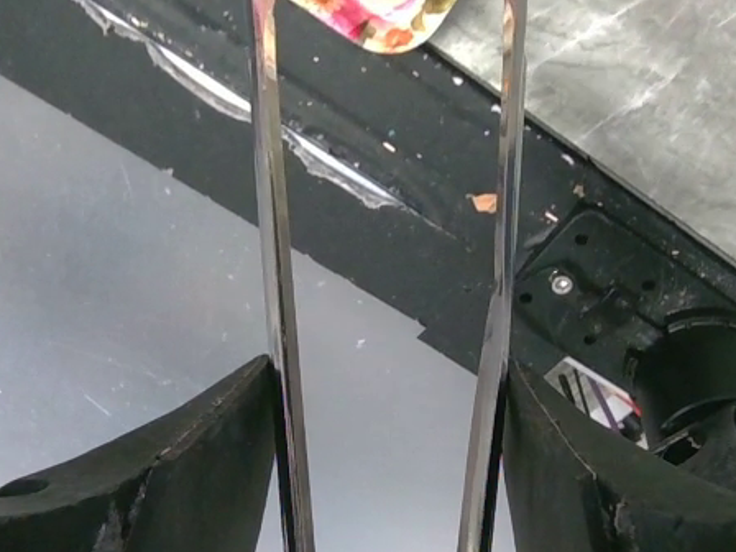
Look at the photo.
Q1. So how far away from us is pixel (9, 147) in this picture? I need it in mm. Return JSON.
A1. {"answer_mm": 325}

Q2. What's the distance from my viewpoint to pixel (618, 262)? I need it in mm. Return JSON.
A2. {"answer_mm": 294}

Q3. What's the depth of pixel (633, 460) in this frame? I need it in mm. Return JSON.
A3. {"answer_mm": 83}

Q4. distance pixel (419, 84) and pixel (9, 147)
I need it in mm. Return JSON.
A4. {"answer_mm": 204}

Q5. Which lies at the greater depth: pixel (171, 299) or pixel (419, 84)? Return JSON.
A5. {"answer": "pixel (171, 299)"}

Q6. Could you estimate how far pixel (565, 477) is from the camera? I need it in mm. Return JSON.
A6. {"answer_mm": 80}

Q7. Length of the straight line joining pixel (524, 482) and pixel (565, 477)? I need it in mm. Return JSON.
A7. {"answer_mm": 30}

